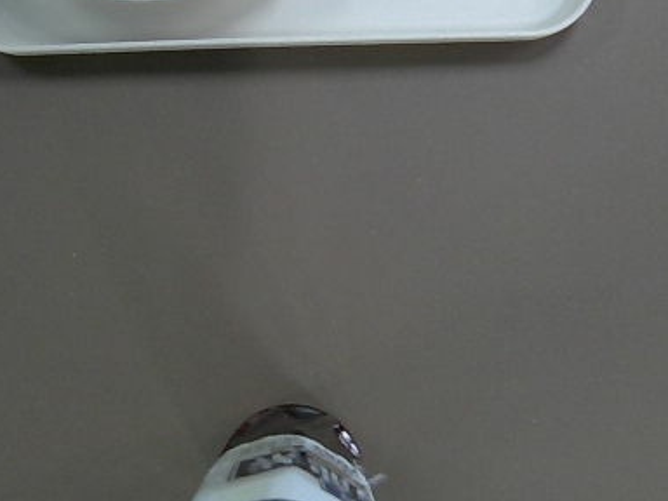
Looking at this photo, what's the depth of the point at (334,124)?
About 382 mm
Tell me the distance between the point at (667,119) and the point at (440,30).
About 114 mm
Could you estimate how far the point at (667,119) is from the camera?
About 386 mm
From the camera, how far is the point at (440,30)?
About 385 mm
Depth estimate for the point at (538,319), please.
About 376 mm
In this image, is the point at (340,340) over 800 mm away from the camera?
Nope
